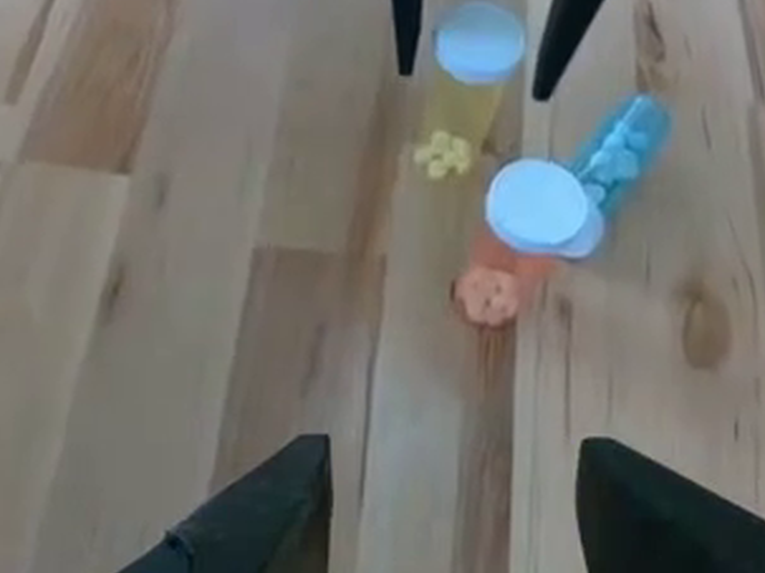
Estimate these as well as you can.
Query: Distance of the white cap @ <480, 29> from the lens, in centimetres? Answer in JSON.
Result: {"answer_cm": 23.5}
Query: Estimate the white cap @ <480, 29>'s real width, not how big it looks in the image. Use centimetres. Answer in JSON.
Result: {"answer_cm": 2.5}
